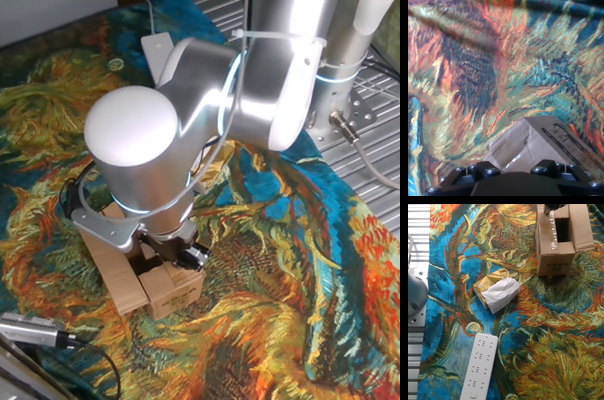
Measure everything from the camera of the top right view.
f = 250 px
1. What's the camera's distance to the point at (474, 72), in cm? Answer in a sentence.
In this image, the depth of the point at (474, 72) is roughly 47 centimeters.
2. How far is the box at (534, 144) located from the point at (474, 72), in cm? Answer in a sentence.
In the real scene, the box at (534, 144) and the point at (474, 72) are separated by 25 centimeters, point to point.
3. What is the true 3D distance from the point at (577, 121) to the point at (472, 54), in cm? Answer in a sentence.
The real-world distance between the point at (577, 121) and the point at (472, 54) is approximately 23 centimeters.
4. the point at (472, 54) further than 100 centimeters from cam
No.
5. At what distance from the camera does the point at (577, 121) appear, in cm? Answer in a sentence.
Measured from the camera, the point at (577, 121) is 39 centimeters away.
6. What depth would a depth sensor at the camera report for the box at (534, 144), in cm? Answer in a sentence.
In camera coordinates, the box at (534, 144) has a depth of 27 centimeters.
